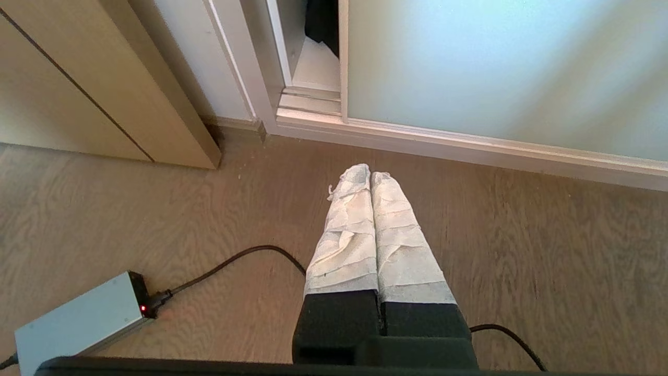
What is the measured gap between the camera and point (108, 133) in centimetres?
70.4

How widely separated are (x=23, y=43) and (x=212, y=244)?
46.3 cm

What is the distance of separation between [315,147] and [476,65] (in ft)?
1.359

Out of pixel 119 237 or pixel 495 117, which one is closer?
pixel 495 117

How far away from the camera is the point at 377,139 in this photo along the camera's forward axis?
82.1cm

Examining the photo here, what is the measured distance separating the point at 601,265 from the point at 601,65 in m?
0.432

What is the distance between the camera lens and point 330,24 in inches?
32.56

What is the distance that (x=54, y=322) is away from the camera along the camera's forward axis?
0.641 meters

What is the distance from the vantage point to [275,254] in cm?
74.0

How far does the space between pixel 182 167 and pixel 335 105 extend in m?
0.405

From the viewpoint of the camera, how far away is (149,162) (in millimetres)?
839

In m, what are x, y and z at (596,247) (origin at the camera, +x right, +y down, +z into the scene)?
(0.573, 0.123, 0.735)

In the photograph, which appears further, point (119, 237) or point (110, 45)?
point (119, 237)

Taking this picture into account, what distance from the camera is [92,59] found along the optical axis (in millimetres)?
496

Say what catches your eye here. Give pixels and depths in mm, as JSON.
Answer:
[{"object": "wooden floor", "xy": [547, 250], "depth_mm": 735}, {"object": "sliding wardrobe door", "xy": [496, 73], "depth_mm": 587}, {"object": "grey power brick", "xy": [78, 319], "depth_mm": 643}]

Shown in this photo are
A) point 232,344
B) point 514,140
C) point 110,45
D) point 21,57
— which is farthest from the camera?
point 514,140

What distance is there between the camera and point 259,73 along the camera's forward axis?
2.175ft

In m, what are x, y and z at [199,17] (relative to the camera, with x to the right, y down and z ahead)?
(-0.221, -0.282, 0.544)
